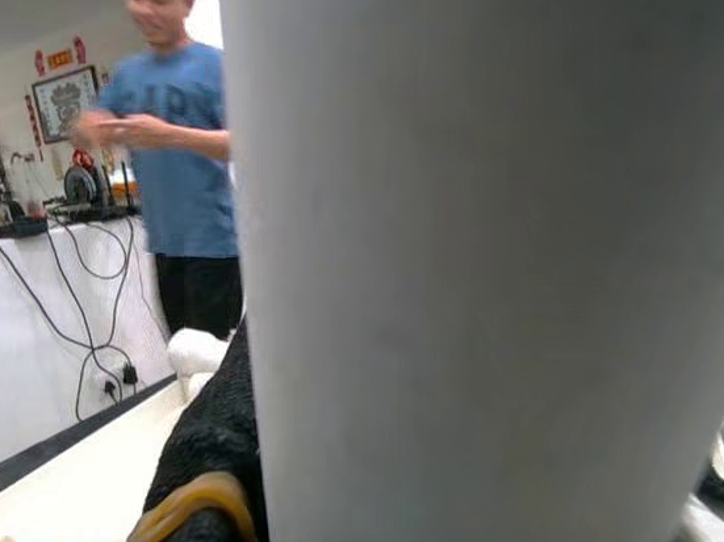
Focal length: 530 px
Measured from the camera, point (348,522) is 6.5 centimetres away.
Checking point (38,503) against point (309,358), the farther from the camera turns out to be point (38,503).
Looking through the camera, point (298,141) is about 5.4 centimetres away.
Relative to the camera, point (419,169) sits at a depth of 5.0 centimetres.
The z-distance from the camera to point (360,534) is 6.5 centimetres.
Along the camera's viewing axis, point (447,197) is 5.0 centimetres out.
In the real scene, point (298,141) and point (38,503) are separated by 43.0 centimetres, point to point.
